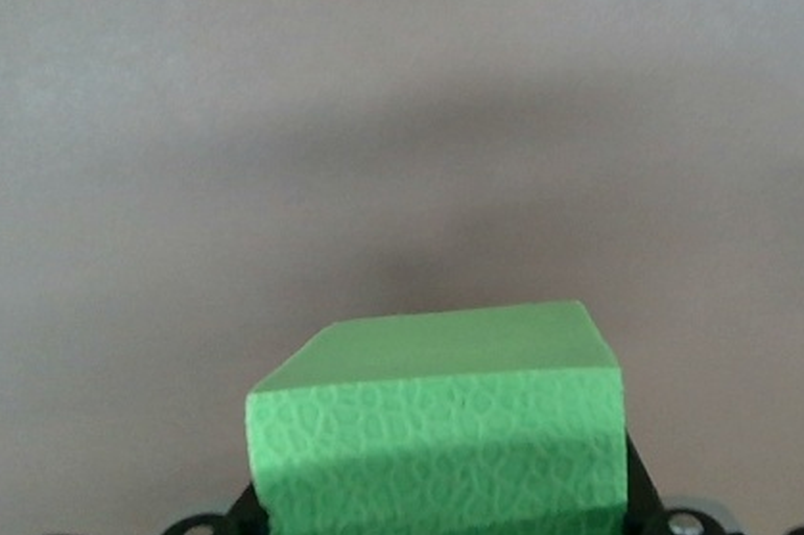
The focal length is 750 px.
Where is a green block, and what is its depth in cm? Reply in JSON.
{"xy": [438, 461], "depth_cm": 11.1}
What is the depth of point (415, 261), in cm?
35.0
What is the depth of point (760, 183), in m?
0.316
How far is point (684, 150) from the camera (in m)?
0.319
